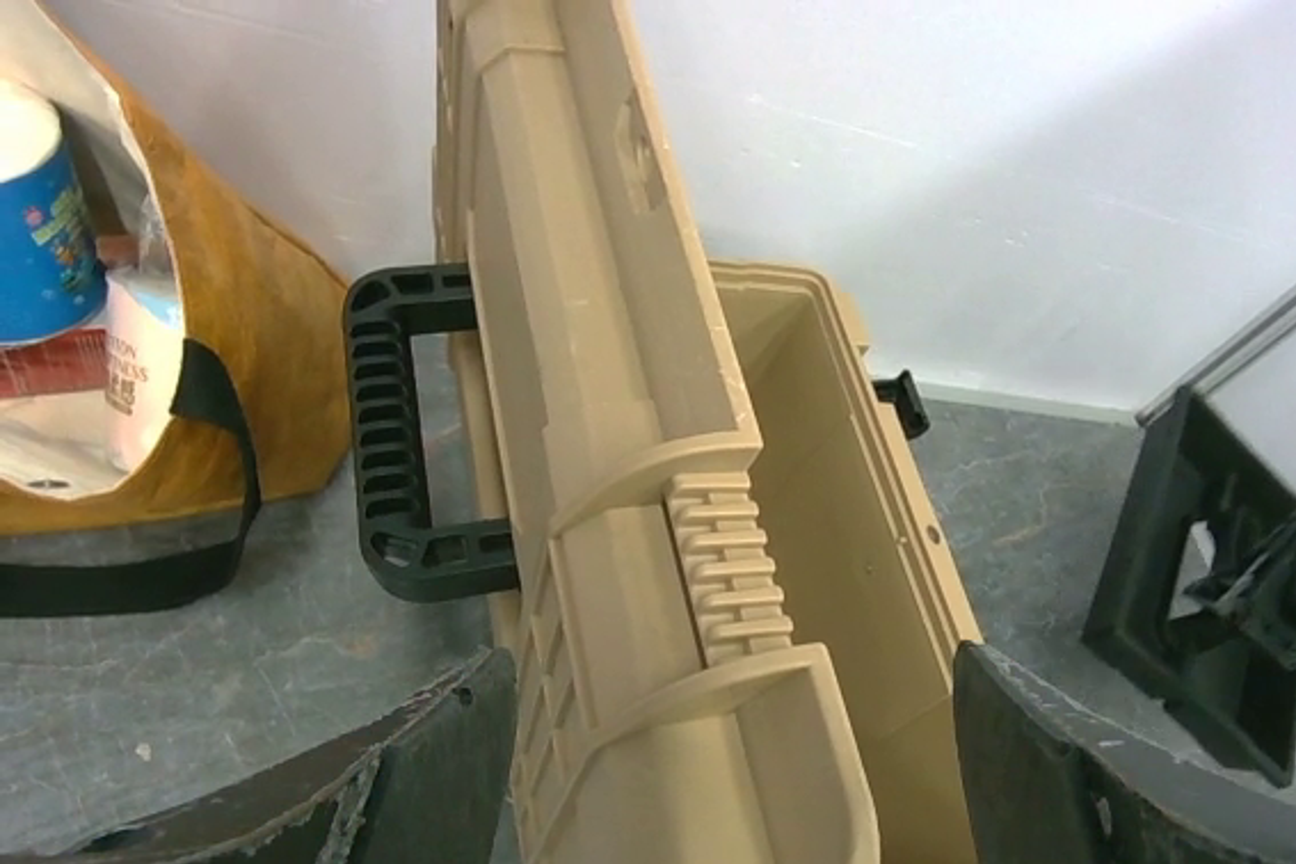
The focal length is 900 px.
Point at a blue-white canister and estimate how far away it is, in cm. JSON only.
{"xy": [53, 284], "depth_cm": 49.8}
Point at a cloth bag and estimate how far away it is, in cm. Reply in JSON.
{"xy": [232, 398], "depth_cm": 38.7}
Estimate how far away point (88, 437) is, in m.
0.550
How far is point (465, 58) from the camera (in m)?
0.311
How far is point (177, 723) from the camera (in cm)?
50.8
